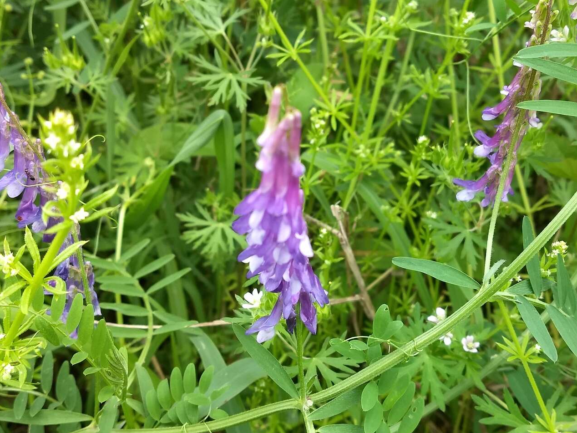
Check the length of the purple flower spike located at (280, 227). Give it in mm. 45
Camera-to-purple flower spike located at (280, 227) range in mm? 192
